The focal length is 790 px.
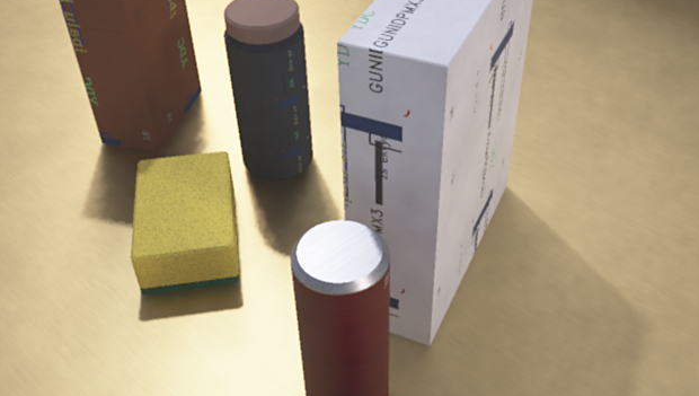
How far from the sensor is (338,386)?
453 mm

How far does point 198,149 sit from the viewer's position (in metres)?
0.698

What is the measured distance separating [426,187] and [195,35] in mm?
482

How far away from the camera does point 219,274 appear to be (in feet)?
1.871

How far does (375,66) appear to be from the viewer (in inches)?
15.85

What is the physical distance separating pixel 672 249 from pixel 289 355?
0.974 ft

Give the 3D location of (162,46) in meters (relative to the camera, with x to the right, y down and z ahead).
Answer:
(-0.159, -0.129, 0.671)

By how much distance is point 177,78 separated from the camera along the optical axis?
70.8cm

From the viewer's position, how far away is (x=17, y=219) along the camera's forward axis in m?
0.637

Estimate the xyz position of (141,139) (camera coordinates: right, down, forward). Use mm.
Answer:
(-182, -51, 690)

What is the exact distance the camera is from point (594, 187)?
64.6 cm

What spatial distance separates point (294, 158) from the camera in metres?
0.648

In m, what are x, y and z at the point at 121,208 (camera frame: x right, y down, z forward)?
(-0.186, 0.008, 0.644)

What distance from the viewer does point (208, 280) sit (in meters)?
0.575

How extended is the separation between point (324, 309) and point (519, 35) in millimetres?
240
